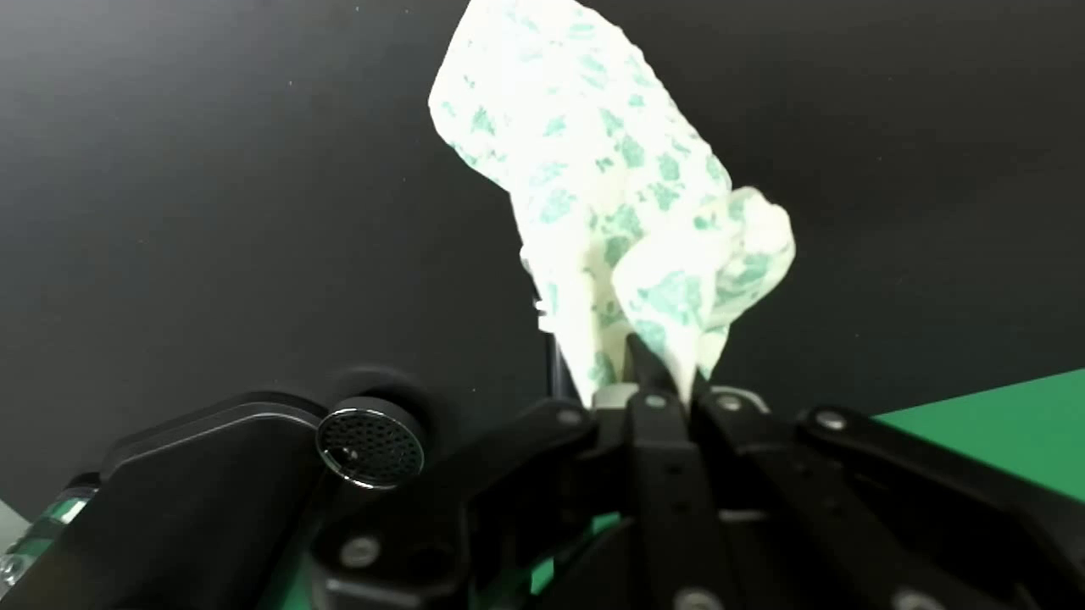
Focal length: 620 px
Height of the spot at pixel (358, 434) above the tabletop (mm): 34
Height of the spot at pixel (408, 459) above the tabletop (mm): 31
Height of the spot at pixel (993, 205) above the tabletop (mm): 0
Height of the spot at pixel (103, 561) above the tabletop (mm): 132
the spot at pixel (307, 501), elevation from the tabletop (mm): 66
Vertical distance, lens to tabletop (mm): 387
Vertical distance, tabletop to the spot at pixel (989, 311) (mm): 0
